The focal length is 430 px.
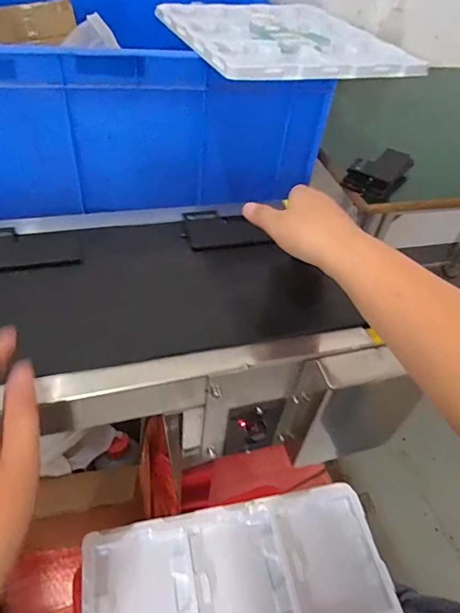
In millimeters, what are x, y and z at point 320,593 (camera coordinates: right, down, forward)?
(97, 306, 461)

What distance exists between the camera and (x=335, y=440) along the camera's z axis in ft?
2.645

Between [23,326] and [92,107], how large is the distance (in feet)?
1.025

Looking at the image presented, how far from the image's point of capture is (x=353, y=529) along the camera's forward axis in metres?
0.503

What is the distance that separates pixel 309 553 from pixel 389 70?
0.578 metres

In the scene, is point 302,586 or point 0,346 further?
point 302,586

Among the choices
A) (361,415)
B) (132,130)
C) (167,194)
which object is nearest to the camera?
(132,130)

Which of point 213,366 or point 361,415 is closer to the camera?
point 213,366

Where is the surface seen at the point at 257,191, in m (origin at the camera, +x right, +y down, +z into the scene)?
(0.046, -0.189, 0.701)

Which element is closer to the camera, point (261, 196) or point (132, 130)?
point (132, 130)

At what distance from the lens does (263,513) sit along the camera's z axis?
0.503 meters

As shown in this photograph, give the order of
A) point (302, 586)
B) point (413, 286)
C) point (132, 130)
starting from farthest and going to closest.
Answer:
point (132, 130), point (302, 586), point (413, 286)

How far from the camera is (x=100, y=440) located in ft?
2.643

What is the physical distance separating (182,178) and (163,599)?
536 mm

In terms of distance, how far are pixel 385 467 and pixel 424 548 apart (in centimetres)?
19.1

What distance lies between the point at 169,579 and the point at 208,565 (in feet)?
0.143

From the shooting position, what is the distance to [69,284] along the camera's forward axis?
0.430 meters

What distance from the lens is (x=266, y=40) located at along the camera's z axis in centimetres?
55.2

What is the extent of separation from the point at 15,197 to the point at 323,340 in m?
0.471

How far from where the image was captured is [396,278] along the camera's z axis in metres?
0.298

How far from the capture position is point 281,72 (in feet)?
1.577

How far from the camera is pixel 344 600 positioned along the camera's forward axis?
457 millimetres

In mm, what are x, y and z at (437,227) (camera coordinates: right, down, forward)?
(815, -312, 1682)
